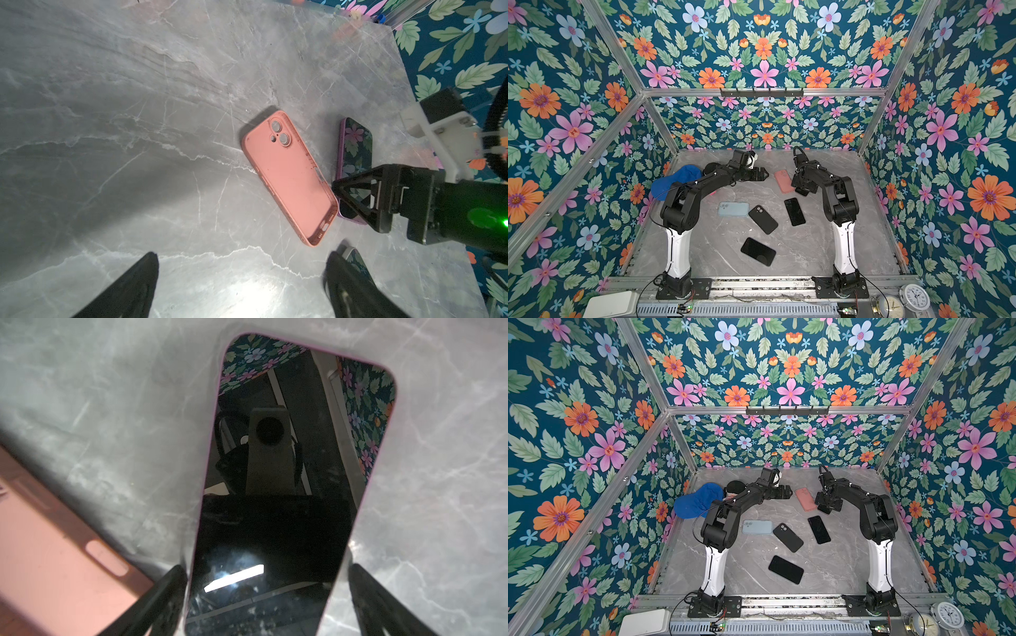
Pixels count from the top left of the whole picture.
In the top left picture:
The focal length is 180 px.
(1) With 0.46 metres more along my pointing direction, would I still be short of the phone at x=356, y=143?
A. Yes
B. No
Solution: B
(2) what sideways move puts the gripper in line with the phone at x=356, y=143?
A. right by 0.182 metres
B. left by 0.182 metres
Solution: A
